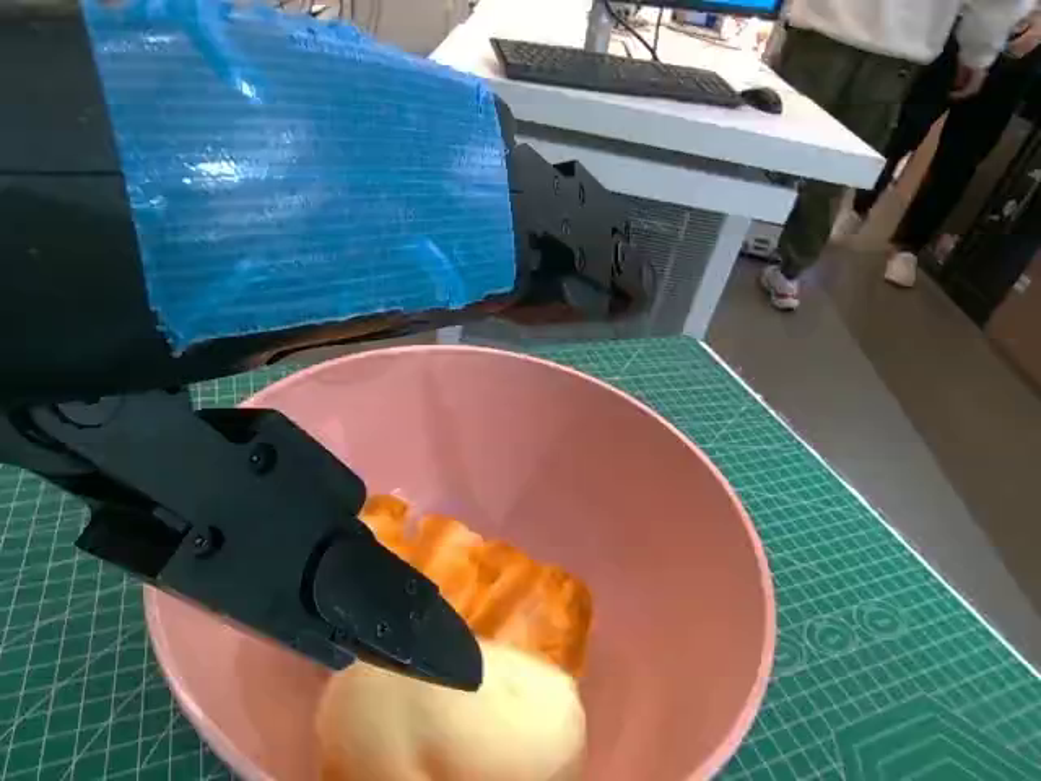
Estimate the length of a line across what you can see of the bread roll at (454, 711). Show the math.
Physical size ~ 7.6 cm
Opposite edges: (319, 711), (583, 711)
Size in pixels = 583 - 319 = 264 px
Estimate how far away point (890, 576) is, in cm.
34.5
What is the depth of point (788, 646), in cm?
29.5
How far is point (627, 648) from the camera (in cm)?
24.3
